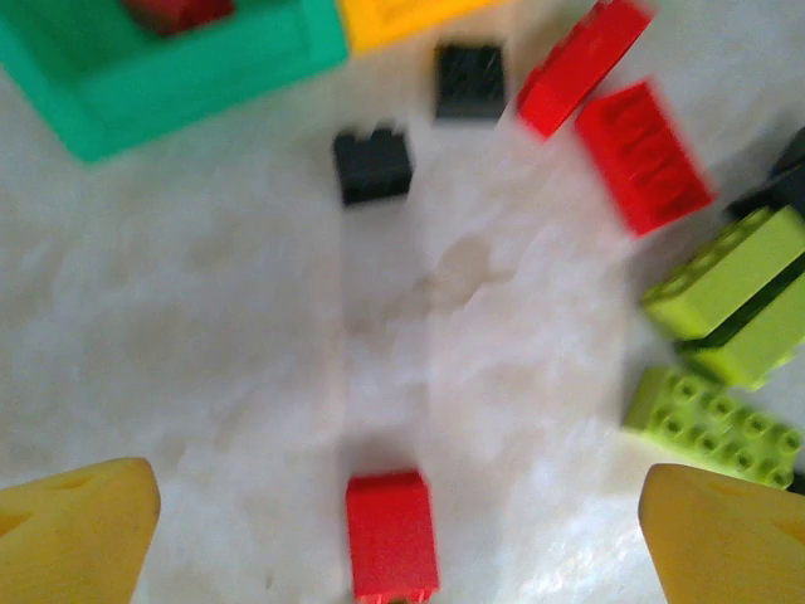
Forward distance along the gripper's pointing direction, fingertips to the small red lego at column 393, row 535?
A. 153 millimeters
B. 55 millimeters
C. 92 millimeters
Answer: B. 55 millimeters
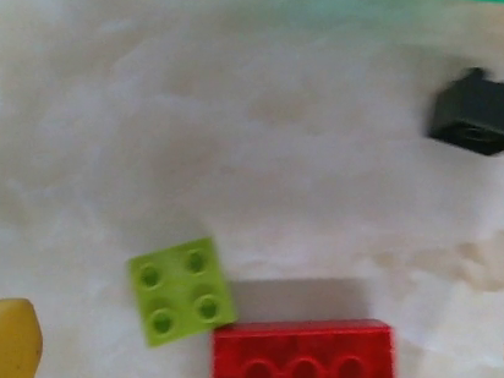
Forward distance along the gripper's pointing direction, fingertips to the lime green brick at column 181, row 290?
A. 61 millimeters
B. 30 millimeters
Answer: A. 61 millimeters
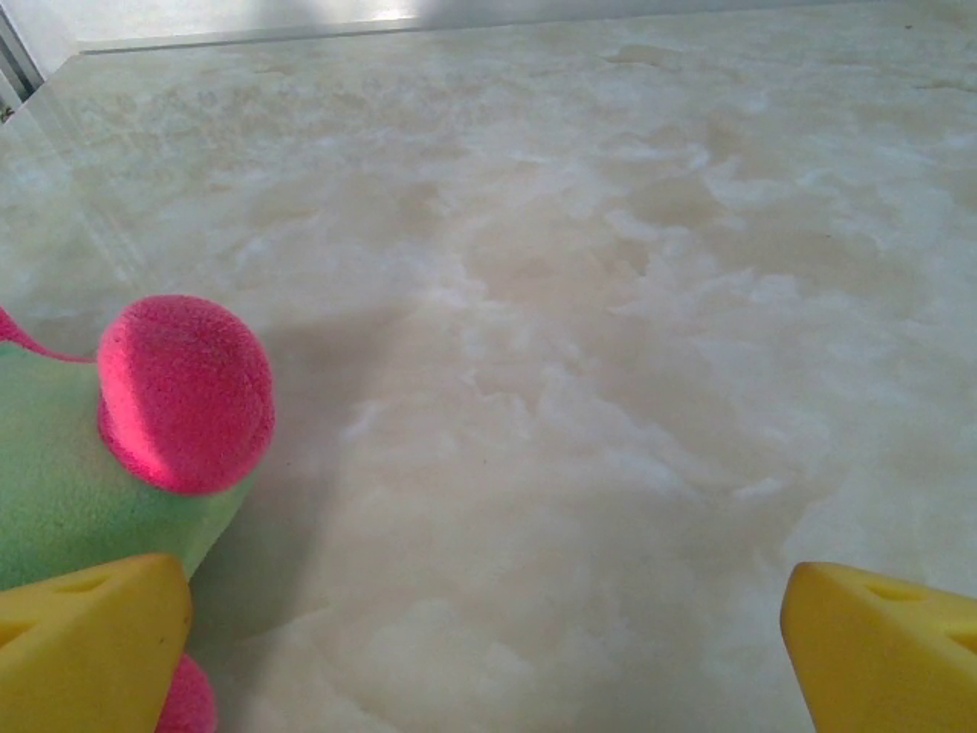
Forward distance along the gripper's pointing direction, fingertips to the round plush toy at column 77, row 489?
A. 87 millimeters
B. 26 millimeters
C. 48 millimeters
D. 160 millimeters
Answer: B. 26 millimeters
